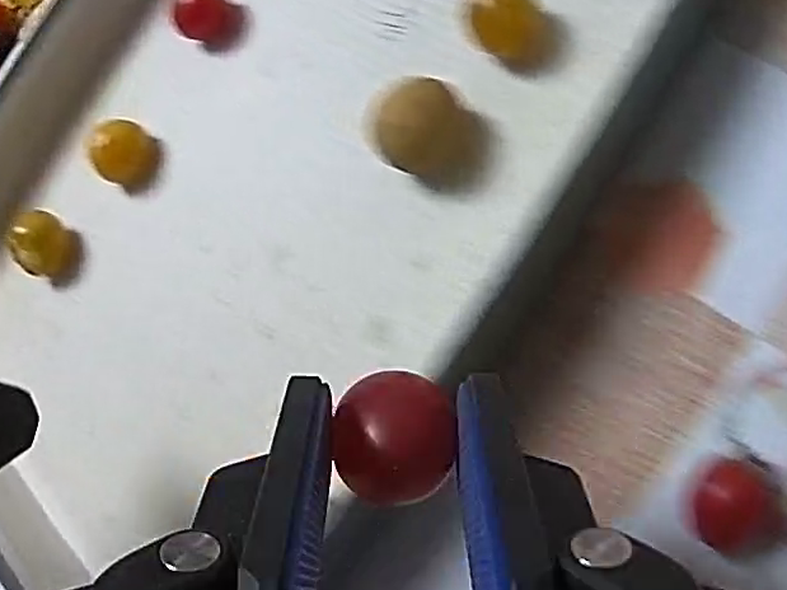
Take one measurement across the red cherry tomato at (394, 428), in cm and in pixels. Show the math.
Physical size ≈ 2.2 cm
Endpoints: (394, 371), (394, 505)
Apparent size = 505 − 371 = 134 px
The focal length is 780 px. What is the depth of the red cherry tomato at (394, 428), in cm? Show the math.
Depth = focal length × physical size / apparent size = 780 × 2.2 / 134 = 12.8 cm
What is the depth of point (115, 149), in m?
0.255
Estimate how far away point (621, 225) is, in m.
0.194
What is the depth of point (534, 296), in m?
0.192
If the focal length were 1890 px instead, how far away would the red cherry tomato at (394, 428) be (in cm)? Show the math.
Depth = focal length × physical size / apparent size = 1890 × 2.2 / 134 = 31.0 cm
